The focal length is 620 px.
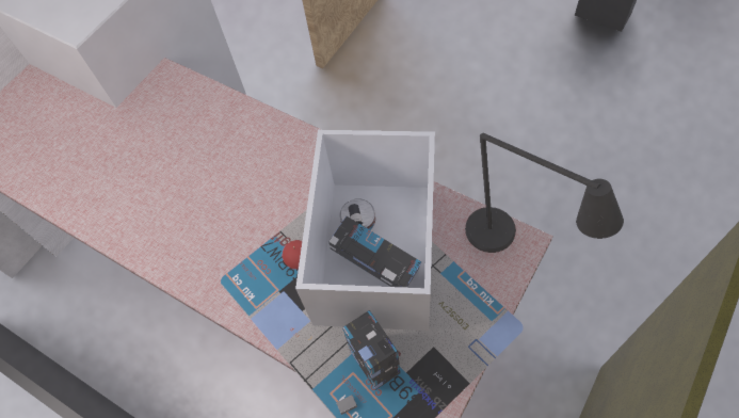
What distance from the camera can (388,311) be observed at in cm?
128.7

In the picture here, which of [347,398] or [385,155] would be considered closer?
[347,398]

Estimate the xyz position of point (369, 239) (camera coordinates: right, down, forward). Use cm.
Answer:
(0.0, 6.8, 138.7)

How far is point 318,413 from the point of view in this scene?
6.429 feet

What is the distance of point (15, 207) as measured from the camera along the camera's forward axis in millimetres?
2045

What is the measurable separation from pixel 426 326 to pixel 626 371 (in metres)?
0.526

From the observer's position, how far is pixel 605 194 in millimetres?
1039

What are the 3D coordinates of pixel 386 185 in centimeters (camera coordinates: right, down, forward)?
(4.3, -6.0, 155.7)

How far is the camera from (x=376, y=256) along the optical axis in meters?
1.376

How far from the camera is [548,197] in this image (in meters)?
2.275

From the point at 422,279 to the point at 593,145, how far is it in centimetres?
125.7

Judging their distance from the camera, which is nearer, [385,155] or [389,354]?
[389,354]

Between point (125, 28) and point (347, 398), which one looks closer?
point (347, 398)

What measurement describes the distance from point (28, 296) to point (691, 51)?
2.738 meters

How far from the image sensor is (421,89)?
2.566 meters

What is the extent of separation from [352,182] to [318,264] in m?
0.269

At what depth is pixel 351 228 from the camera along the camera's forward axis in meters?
1.395
